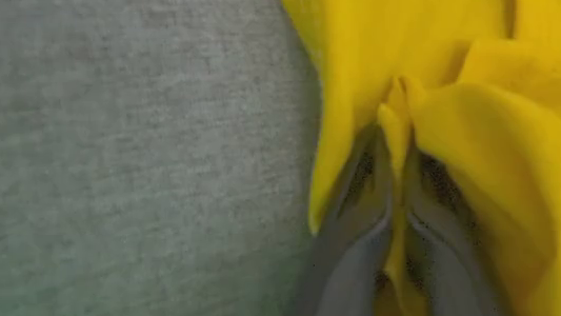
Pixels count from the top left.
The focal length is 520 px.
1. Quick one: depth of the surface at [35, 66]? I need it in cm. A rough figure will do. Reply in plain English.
The depth is 8 cm.
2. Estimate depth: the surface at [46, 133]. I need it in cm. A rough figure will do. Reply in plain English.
Estimated at 8 cm.
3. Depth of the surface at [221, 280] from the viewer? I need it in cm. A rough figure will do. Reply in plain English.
8 cm from the camera.
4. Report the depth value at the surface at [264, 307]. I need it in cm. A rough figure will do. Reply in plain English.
About 9 cm.
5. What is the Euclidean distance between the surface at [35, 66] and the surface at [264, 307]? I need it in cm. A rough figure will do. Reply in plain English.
They're about 5 cm apart.
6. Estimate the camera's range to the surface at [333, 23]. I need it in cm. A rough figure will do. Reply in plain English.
The depth is 8 cm.
